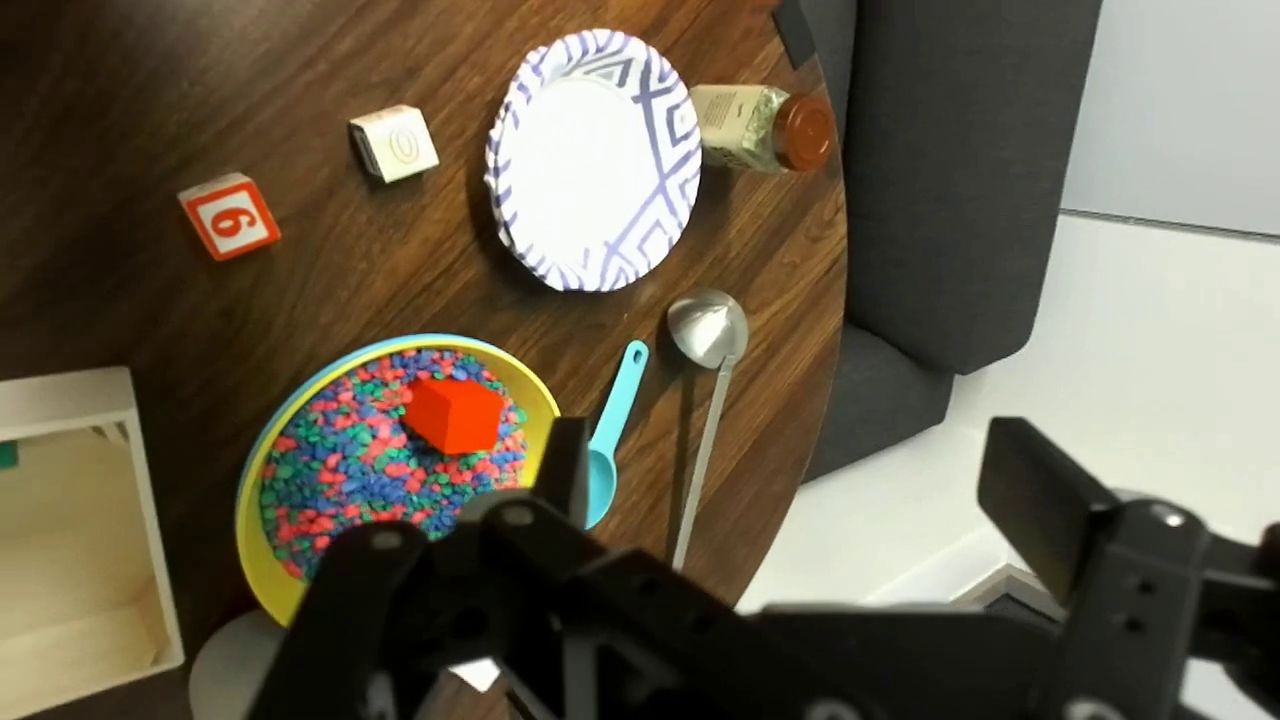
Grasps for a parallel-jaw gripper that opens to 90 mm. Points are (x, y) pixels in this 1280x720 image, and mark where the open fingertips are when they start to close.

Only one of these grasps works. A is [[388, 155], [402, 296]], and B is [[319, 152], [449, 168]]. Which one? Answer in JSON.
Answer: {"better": "B", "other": "finger_hits_object"}

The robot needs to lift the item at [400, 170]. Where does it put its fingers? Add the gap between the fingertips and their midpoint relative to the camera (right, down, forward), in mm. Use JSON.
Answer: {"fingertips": [[339, 158], [431, 125]], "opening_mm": 52, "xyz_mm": [-137, -118, 389]}

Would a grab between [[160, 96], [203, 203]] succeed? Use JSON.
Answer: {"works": false, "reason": "finger_hits_object"}

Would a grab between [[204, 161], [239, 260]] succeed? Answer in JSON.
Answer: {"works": true}

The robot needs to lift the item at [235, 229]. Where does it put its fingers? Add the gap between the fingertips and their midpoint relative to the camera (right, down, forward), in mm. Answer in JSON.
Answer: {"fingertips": [[167, 233], [278, 191]], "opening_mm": 53, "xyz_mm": [-203, -73, 354]}

